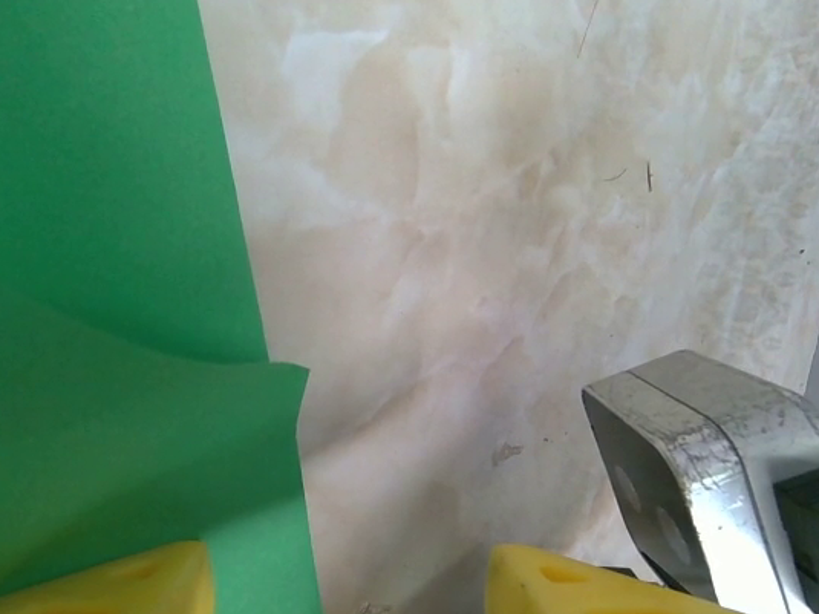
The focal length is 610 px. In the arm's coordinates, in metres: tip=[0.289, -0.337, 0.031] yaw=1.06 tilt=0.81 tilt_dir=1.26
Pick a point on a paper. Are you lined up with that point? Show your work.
Paper: at (34, 285)
Going straight down, the gripper lands at: (278, 526)
Gap right in the image ≈ -0.034 m
Gap up in the image ≈ 0.048 m
Image right, in the arm's axes = (cos(yaw), sin(yaw)) = (cos(1.06), sin(1.06)) = (0.489, 0.872)
Image up, in the arm's axes = (-sin(yaw), cos(yaw)) = (-0.872, 0.489)
Move = gap right × image right + gap up × image up = -0.034 × (0.489, 0.872) + 0.048 × (-0.872, 0.489) = (-0.058, -0.006) m
Target = tip + move = (0.289, -0.337) + (-0.058, -0.006) = (0.231, -0.343) m
Length of the move = √((-0.058)² + (-0.006)²) = 0.058 m
Lined up (within 0.02 m)? 0.058 ≥ 0.02, so no
